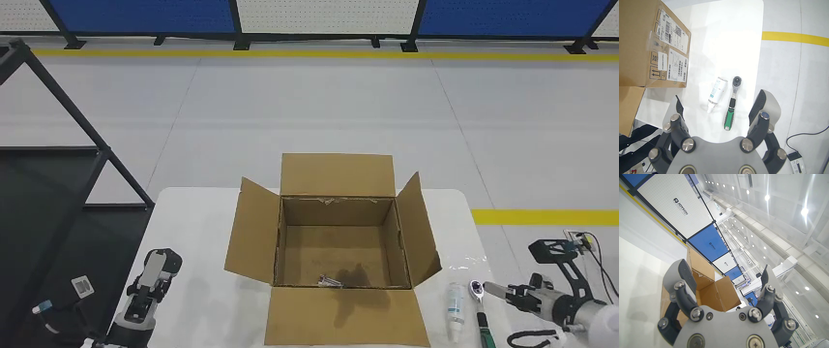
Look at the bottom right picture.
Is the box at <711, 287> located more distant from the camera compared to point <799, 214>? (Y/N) N
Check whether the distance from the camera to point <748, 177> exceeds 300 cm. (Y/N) Y
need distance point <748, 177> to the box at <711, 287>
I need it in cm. approx. 1065.9 cm
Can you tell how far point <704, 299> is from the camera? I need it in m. approx. 0.587 m
